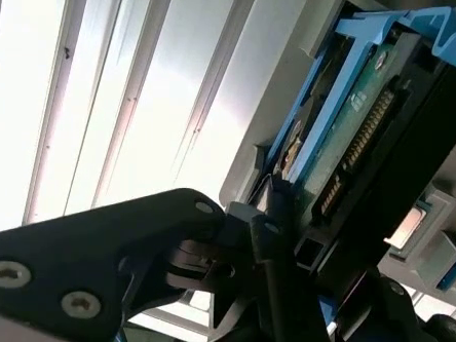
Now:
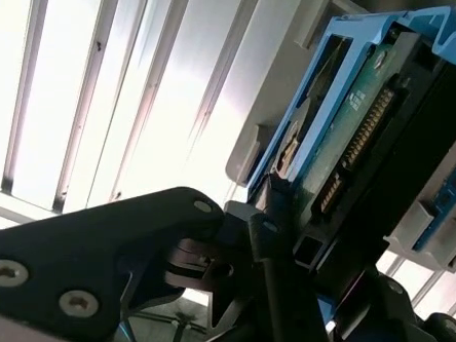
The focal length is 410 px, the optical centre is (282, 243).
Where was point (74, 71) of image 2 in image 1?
[38, 82]
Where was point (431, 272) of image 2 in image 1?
[454, 308]
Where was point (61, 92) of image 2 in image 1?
[23, 108]
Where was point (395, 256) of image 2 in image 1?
[414, 291]
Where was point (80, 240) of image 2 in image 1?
on the gripper
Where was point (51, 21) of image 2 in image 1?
[8, 22]
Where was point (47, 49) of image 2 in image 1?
[4, 57]
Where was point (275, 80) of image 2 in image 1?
[277, 93]
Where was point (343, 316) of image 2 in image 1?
moved
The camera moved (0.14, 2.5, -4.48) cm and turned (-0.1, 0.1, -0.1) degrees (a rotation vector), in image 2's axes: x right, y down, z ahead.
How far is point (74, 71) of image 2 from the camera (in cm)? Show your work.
Same point in image 1: (38, 82)
Lens distortion: small
With the camera's turn undone = (38, 82) rotated by (0.1, -0.1, 0.1) degrees = (37, 81)
Shift in x = 37 - 74 = -37 px
Pixels from centre = 37 - 282 = -245 px
Depth = (focal length × move right - pixels from centre × move ahead) / shift = (410 × 0.14 - (-245) × (-4.48)) / (-37) = (57.4 - 1097.6) / (-37) = -1040.2 / (-37) = 28.1 cm
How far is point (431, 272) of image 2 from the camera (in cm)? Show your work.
Same point in image 1: (454, 308)
Lens distortion: small
With the camera's turn undone = (454, 308) rotated by (0.1, -0.1, 0.1) degrees = (453, 308)
Shift in y = 308 - 272 = 36 px
Pixels from centre = 308 - 243 = 65 px
Depth = (focal length × move down - pixels from centre × move ahead) / shift = (410 × 2.5 - 65 × (-4.48)) / 36 = (1025 - (-291.2)) / 36 = 1316.2 / 36 = 36.6 cm
